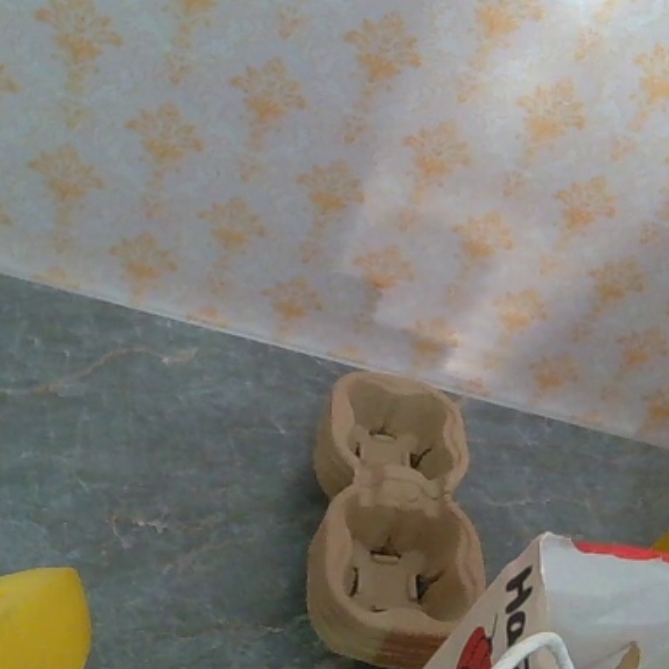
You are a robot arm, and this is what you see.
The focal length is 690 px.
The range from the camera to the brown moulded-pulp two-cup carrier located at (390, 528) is 47.3 cm.
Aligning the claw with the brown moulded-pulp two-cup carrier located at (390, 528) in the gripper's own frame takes 0.5 cm left and 24.7 cm down.
